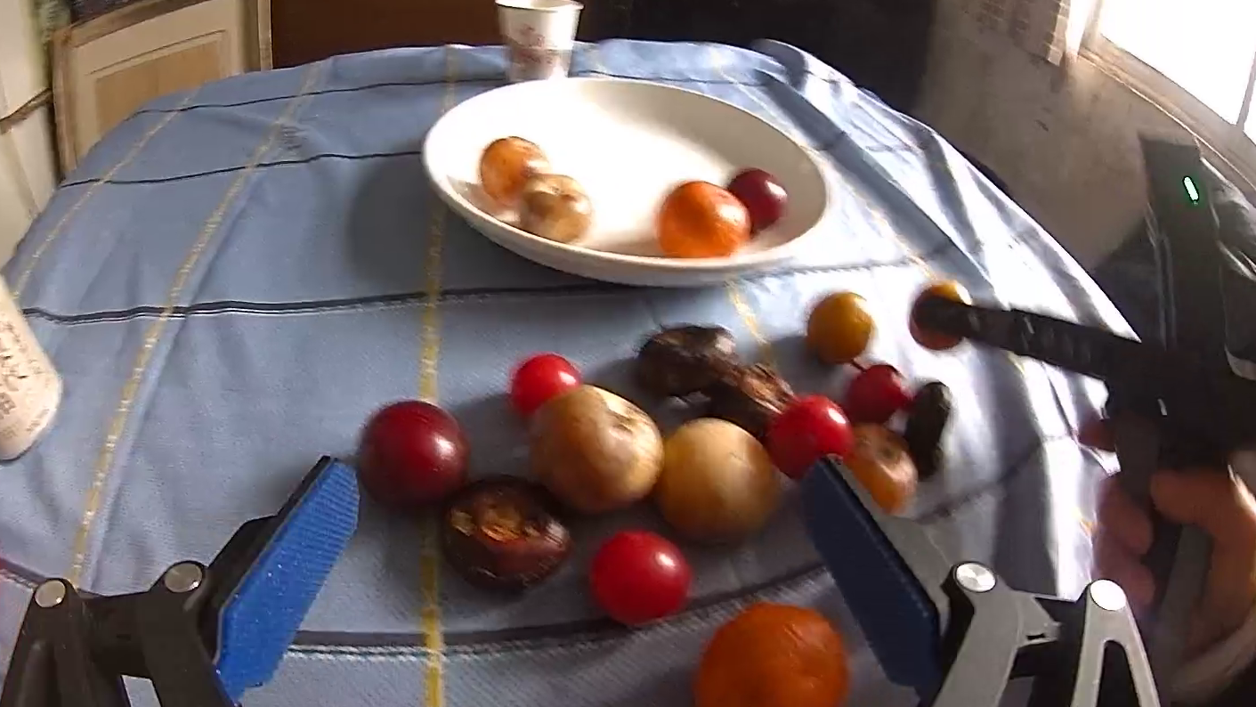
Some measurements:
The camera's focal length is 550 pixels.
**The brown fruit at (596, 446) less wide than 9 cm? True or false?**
True.

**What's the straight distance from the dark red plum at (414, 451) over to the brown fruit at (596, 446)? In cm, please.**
Around 5.8 cm, point to point.

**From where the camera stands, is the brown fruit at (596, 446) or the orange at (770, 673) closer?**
It's the orange.

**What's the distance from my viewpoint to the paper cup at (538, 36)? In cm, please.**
45.8 cm.

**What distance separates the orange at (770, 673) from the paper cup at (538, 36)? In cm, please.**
Looks like 49.6 cm.

